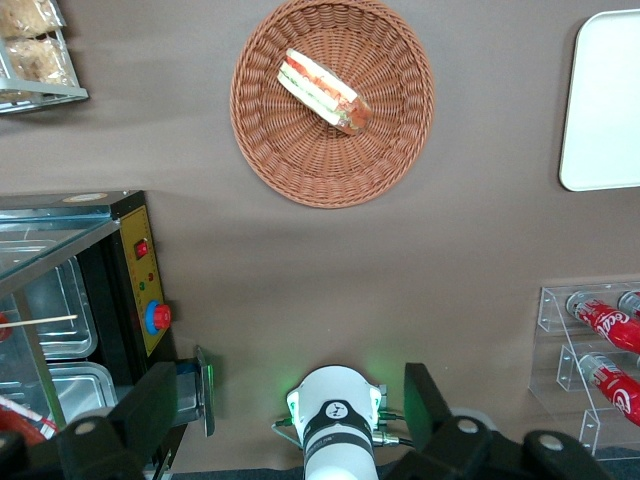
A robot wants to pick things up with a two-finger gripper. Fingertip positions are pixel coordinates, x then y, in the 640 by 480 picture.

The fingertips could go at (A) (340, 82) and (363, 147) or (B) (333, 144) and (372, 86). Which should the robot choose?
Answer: B

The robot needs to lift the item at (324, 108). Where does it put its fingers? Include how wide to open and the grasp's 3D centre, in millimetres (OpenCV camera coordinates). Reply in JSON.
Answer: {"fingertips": [[315, 128], [351, 71]], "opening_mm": 86, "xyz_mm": [14, -192, 513]}

